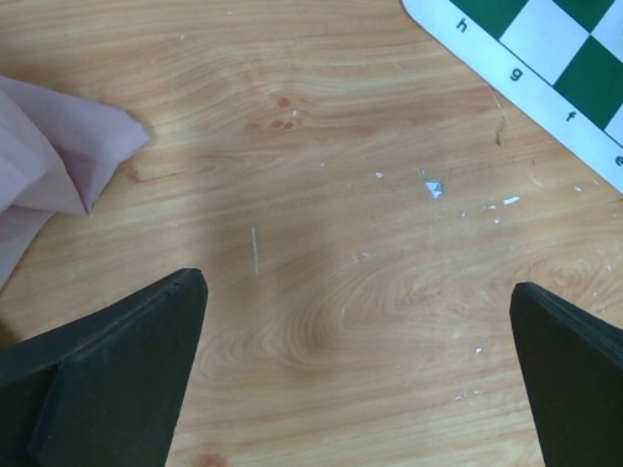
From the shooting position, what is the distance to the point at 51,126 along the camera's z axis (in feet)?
0.778

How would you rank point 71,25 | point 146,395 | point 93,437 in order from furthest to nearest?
point 71,25 > point 146,395 > point 93,437

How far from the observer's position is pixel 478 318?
0.885 ft

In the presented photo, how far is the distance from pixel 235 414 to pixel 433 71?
196 millimetres

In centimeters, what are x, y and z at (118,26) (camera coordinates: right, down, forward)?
(-9.0, -9.7, 25.5)

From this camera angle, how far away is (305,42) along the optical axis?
0.858ft

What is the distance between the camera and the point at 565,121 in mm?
270

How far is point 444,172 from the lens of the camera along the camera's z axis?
267 mm

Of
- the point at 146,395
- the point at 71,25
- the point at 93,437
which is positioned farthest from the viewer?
the point at 71,25

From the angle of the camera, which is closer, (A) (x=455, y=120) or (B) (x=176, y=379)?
(B) (x=176, y=379)

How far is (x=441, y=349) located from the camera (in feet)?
0.881

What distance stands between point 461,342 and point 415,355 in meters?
0.025

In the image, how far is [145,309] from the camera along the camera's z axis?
0.115 meters

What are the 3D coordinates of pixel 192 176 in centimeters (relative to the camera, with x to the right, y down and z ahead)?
(-5.6, -2.7, 25.9)

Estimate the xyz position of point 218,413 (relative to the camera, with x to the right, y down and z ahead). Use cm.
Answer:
(-4.4, 8.6, 26.2)

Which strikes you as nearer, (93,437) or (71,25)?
(93,437)

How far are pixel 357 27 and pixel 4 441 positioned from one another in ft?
0.786

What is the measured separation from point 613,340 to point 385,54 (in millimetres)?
204

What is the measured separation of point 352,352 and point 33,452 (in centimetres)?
19.9

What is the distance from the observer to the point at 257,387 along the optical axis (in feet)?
0.862

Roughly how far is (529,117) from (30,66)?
0.244 meters

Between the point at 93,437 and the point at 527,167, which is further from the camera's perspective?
the point at 527,167

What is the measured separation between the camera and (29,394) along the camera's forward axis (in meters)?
0.076
